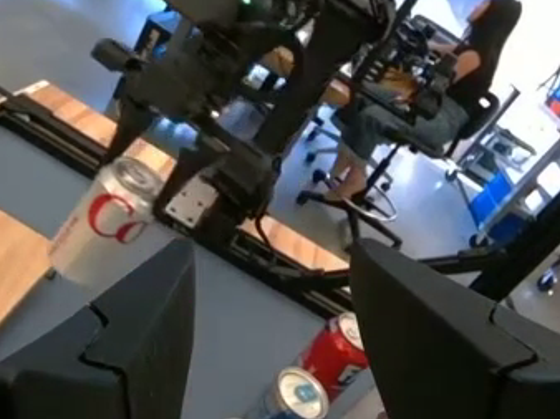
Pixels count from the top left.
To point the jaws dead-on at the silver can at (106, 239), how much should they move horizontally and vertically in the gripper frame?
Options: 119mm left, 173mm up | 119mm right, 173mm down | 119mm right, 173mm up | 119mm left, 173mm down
119mm left, 173mm down

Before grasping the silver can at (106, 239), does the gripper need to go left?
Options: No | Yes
Yes

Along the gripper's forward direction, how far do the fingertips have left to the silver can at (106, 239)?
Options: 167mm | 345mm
345mm

